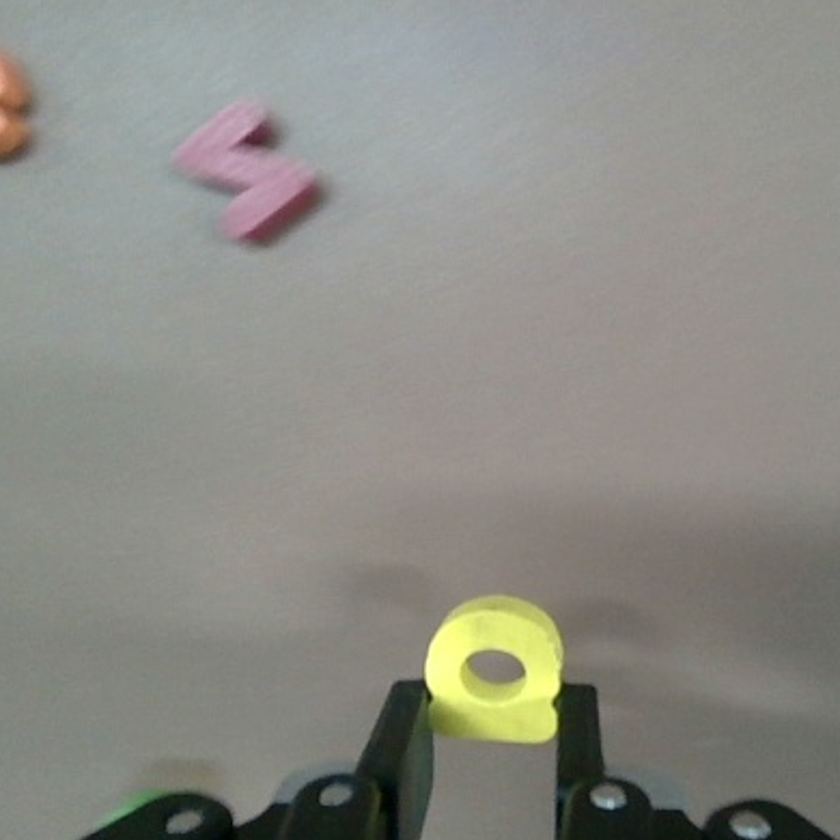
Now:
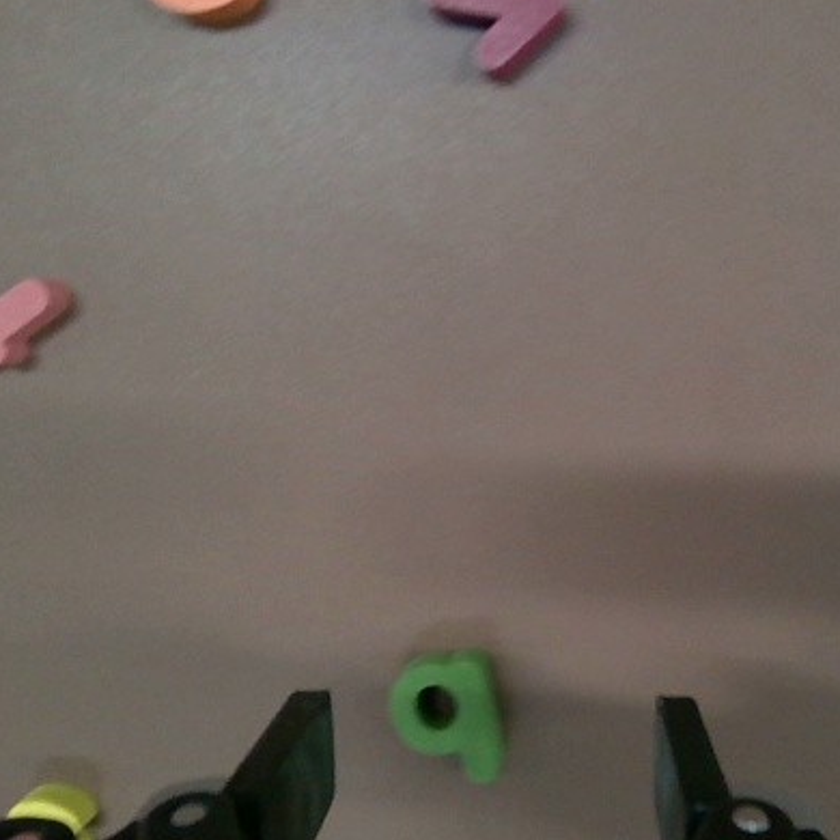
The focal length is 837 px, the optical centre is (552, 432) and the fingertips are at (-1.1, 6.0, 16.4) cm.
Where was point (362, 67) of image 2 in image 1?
[115, 218]
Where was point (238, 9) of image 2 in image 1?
out of view
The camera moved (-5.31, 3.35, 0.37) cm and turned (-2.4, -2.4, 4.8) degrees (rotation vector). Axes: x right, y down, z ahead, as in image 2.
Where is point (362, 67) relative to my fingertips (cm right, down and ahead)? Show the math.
Match in image 1: (115, 218)
Lens distortion: small
Corrected for the turn = (115, 218) rotated by (2.4, 2.4, -4.8) degrees = (137, 221)
Shift in x = 137 - 362 = -225 px
Pixels from centre = 137 - 552 = -415 px
Depth = (focal length × move right - pixels from centre × move ahead) / shift = (837 × (-5.31) - (-415) × 0.37) / (-225) = (-4444.47 - (-153.55)) / (-225) = -4290.92 / (-225) = 19.1 cm
Right of the camera = (x - centre x) × depth / focal length = (362 - 552) × 19.1 / 837 = -4.3 cm
Down from the camera = (y - centre y) × depth / focal length = (67 - 432) × 19.1 / 837 = -8.3 cm
From the fingertips = (right, down, depth) - fingertips = (-4.3, -8.3, 19.1) - (-1.1, 6.0, 16.4) = (-3.2, -14.3, 2.7) cm
Is that point where the fingertips would close? no
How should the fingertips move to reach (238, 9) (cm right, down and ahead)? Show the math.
Match in image 1: out of view, so can't triangulate
Depth ≈ 18.3 cm
Right of the camera ≈ -7.0 cm
Down from the camera ≈ -9.4 cm
From the fingertips = (right, down, depth) - fingertips = (-7.0, -9.4, 18.3) - (-1.1, 6.0, 16.4) = (-5.9, -15.4, 1.9) cm
Is that point where the fingertips would close? no
